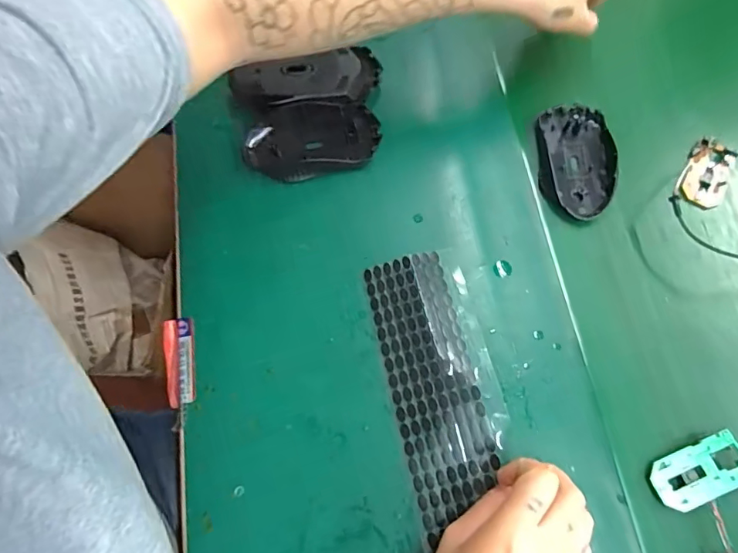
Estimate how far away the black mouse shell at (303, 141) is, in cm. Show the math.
Opposite edges: (241, 153), (379, 124)
True size ≈ 12.0 cm
Apparent size = √((379 - 241)² + (153 - 124)²) = 141 px
Focal length ≈ 470 px
Depth = focal length × true size / apparent size = 470 × 12.0 / 141 = 40.0 cm
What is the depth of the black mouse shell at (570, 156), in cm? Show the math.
Opposite edges: (576, 104), (576, 221)
True size ≈ 10.4 cm
Apparent size = 221 - 104 = 117 px
Depth = focal length × true size / apparent size = 470 × 10.4 / 117 = 41.8 cm
